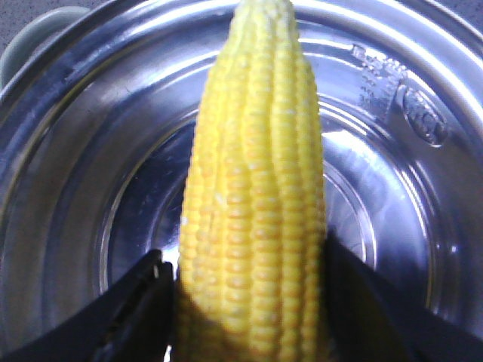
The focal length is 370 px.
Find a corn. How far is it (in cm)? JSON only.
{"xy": [252, 234], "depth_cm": 9.6}
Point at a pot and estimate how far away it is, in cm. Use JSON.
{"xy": [98, 113], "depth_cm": 18.8}
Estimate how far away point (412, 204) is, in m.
0.176
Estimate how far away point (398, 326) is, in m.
0.070
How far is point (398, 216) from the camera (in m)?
0.182
